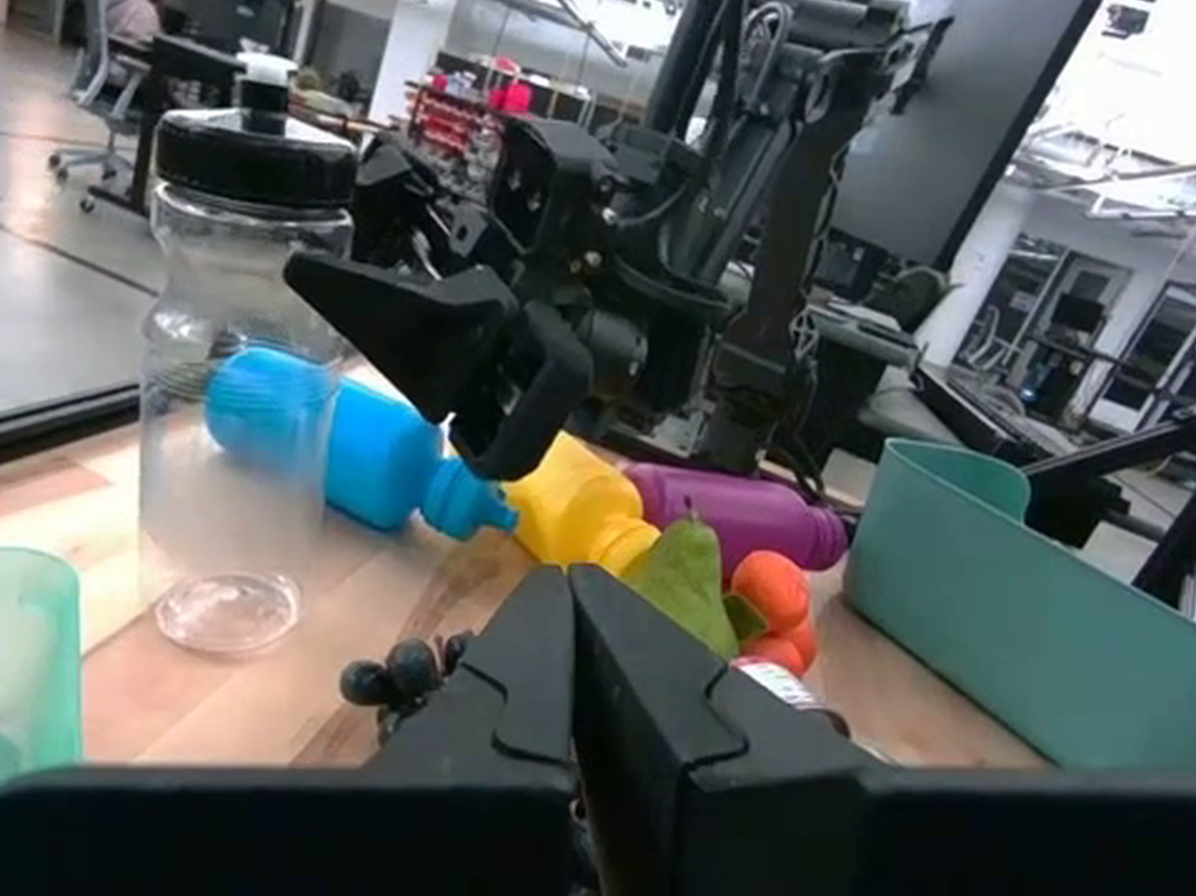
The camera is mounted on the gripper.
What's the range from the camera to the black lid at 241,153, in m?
Roughly 0.268 m.
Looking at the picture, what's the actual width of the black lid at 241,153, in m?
I'd estimate 0.032 m.
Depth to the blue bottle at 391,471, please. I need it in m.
The camera is 0.463 m from the blue bottle at 391,471.
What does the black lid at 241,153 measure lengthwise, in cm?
It's about 6.7 cm long.
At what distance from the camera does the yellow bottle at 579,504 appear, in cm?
Roughly 46.9 cm from the viewpoint.
